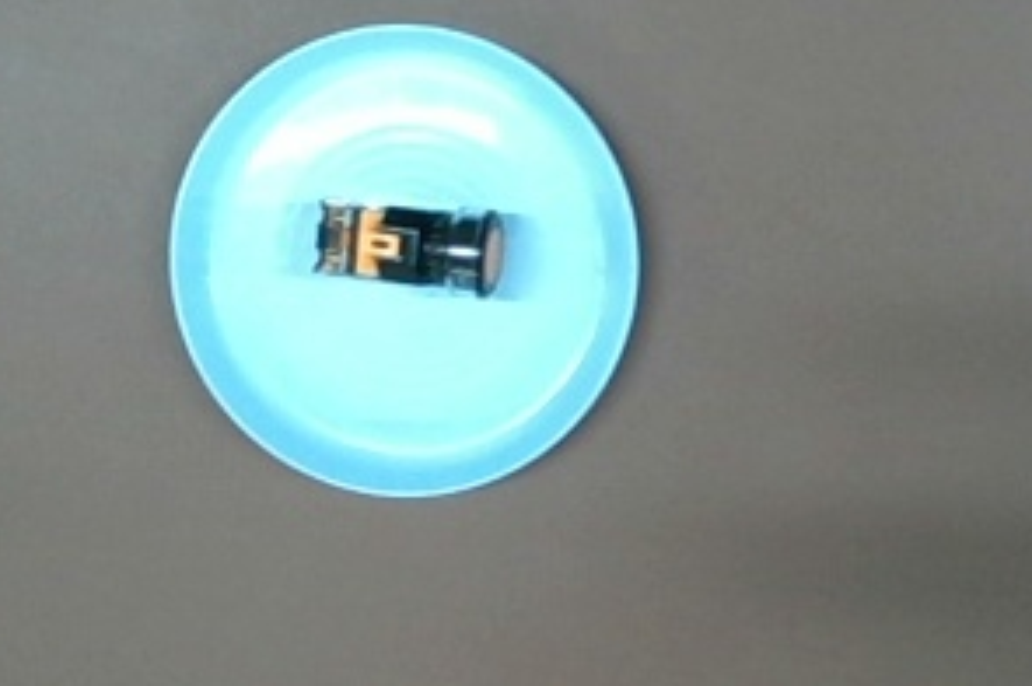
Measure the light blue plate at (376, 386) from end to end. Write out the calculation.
Actual span ≈ 18.6 cm
Edge pixels: (405, 26), (405, 495)
Span in pixels = 495 − 26 = 469 px
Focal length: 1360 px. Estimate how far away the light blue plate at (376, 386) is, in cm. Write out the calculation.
Depth = focal length × actual span / span in pixels = 1360 × 18.6 / 469 = 53.9 cm
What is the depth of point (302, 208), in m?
0.545
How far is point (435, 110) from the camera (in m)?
0.536
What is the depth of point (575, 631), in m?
0.566
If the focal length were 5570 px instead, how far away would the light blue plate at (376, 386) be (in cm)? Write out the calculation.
Depth = focal length × actual span / span in pixels = 5570 × 18.6 / 469 = 220.9 cm
